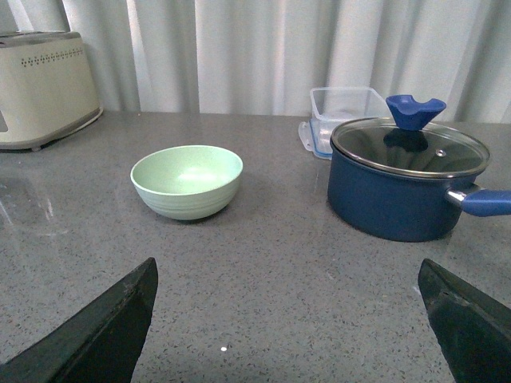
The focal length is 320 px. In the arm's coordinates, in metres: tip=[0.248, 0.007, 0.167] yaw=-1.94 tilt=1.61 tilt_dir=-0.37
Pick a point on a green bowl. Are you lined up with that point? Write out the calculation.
Green bowl: at (185, 183)
Where the gripper would land if it went straight down: below the image
Gap right in the image: about -0.111 m
Gap up in the image: about 0.324 m
Image right, in the arm's axes = (cos(yaw), sin(yaw)) = (cos(-1.94), sin(-1.94)) = (-0.361, -0.933)
Image up, in the arm's axes = (-sin(yaw), cos(yaw)) = (0.933, -0.361)
Move = gap right * image right + gap up * image up = -0.111 * (-0.361, -0.933) + 0.324 * (0.933, -0.361) = (0.342, -0.013) m
Goal = tip + move = (0.248, 0.007) + (0.342, -0.013) = (0.590, -0.006) m
Distance to move = sqrt(0.342^2 + (-0.013)^2) = 0.342 m
Lined up (within 0.02 m)? 0.342 >= 0.02, so no
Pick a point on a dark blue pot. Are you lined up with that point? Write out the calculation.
Dark blue pot: at (387, 205)
Where the gripper would land if it went straight down: below the image
Gap right in the image: about 0.128 m
Gap up in the image: about 0.216 m
Image right, in the arm's axes = (cos(yaw), sin(yaw)) = (cos(-1.94), sin(-1.94)) = (-0.361, -0.933)
Image up, in the arm's axes = (-sin(yaw), cos(yaw)) = (0.933, -0.361)
Move = gap right * image right + gap up * image up = 0.128 * (-0.361, -0.933) + 0.216 * (0.933, -0.361) = (0.155, -0.197) m
Goal = tip + move = (0.248, 0.007) + (0.155, -0.197) = (0.403, -0.190) m
Distance to move = sqrt(0.155^2 + (-0.197)^2) = 0.251 m
Lined up (within 0.02 m)? 0.251 >= 0.02, so no
